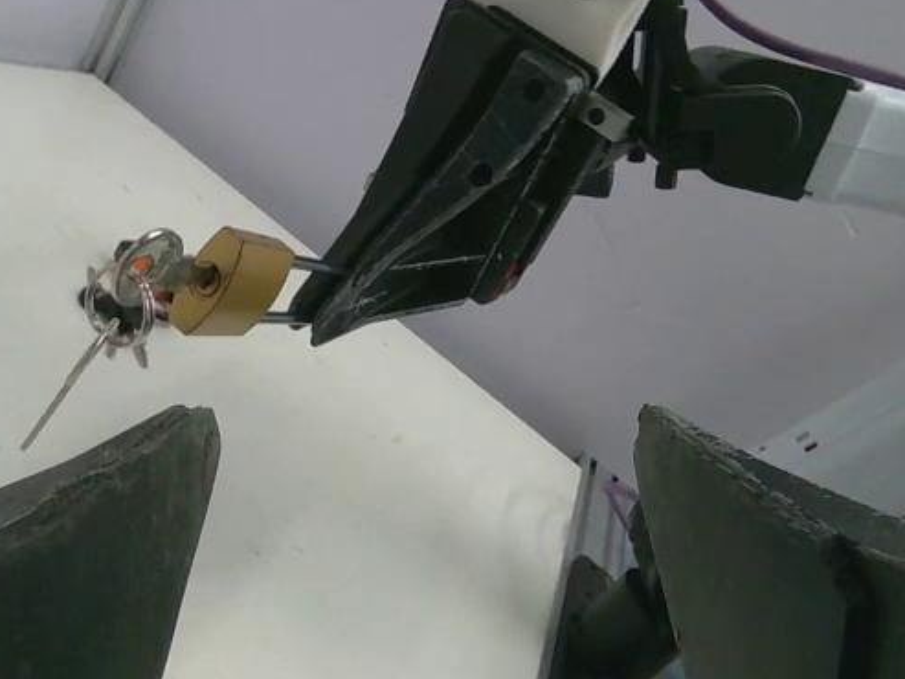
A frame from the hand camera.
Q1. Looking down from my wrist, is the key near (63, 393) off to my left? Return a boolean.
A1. true

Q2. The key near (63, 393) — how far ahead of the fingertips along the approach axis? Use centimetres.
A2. 14.8 centimetres

